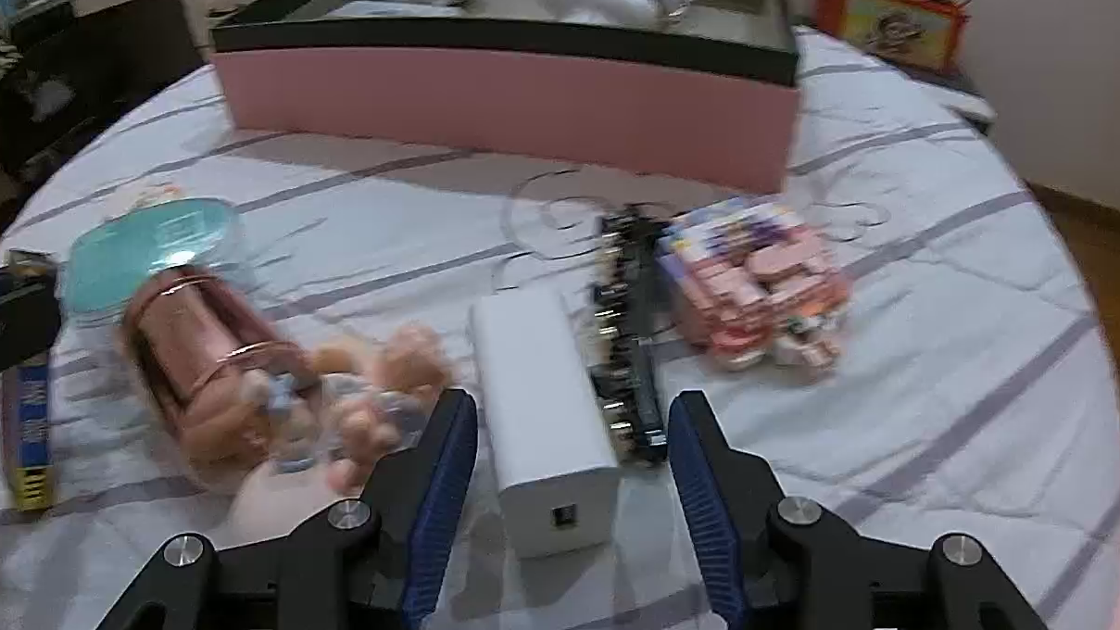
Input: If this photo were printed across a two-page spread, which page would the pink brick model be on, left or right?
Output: right
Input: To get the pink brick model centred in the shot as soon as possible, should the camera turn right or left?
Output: right
